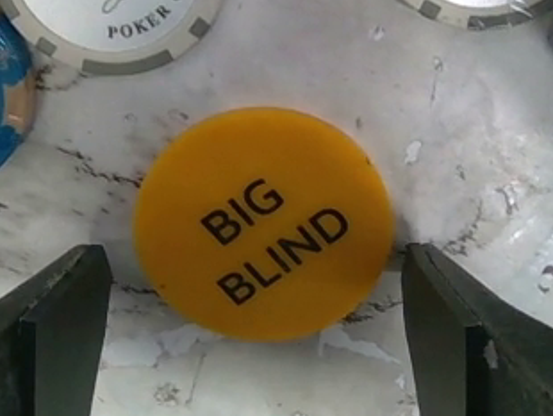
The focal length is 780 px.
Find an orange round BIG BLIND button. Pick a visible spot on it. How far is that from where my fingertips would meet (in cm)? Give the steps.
Where the fingertips would meet: pixel (259, 260), depth ≈ 14.9 cm
Orange round BIG BLIND button: pixel (263, 209), depth ≈ 14.4 cm
Ahead = object depth − fingertip depth = 14.4 − 14.9 = -0.5 cm
Right of the fingertips ≈ 0.1 cm
Down from the fingertips ≈ -1.0 cm
Total distance = √(ahead² + right² + down²) = √((-0.5)² + 0.1² + (-1.0)²) = 1.1 cm
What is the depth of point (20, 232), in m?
0.150
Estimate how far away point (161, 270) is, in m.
0.149
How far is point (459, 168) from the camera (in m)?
0.145
